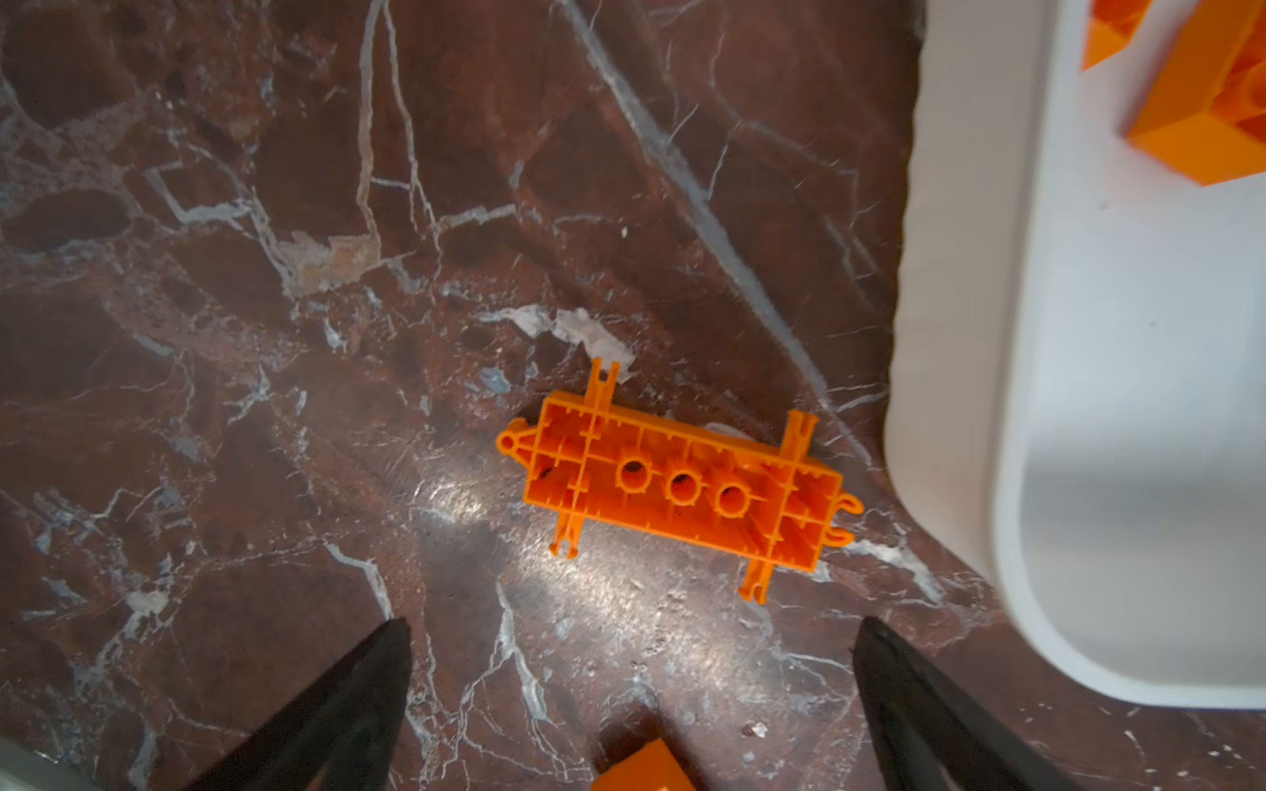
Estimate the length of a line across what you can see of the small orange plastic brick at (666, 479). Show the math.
Actual size ~ 11.0 cm
Edge pixels: (498, 436), (831, 522)
Size in the image = sqrt((831 - 498)**2 + (522 - 436)**2) = 344 px
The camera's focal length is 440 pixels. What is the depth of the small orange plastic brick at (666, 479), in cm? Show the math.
Depth = focal length * actual size / size in the image = 440 * 11.0 / 344 = 14.1 cm
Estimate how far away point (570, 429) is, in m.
0.138
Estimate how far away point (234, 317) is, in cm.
15.0
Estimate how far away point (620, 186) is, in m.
0.149
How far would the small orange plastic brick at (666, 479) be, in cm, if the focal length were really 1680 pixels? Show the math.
Depth = focal length * actual size / size in the image = 1680 * 11.0 / 344 = 53.7 cm
